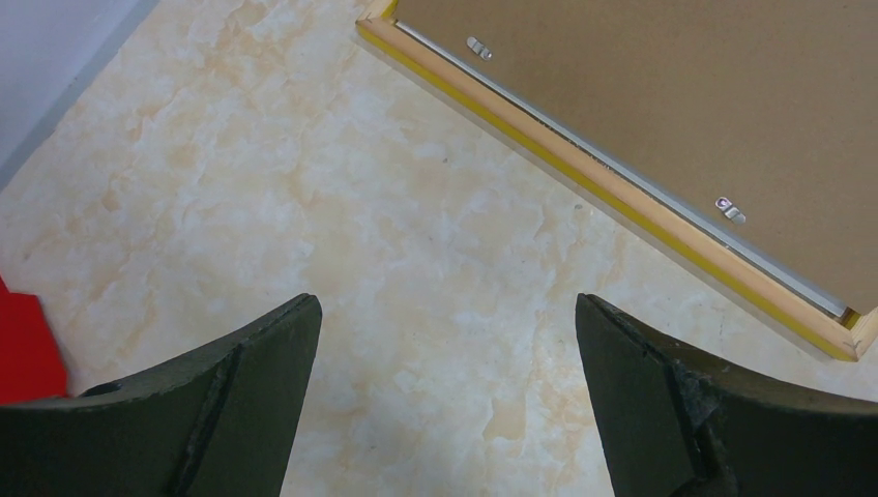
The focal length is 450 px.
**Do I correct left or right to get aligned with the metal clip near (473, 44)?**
right

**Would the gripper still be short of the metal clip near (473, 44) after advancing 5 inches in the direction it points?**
yes

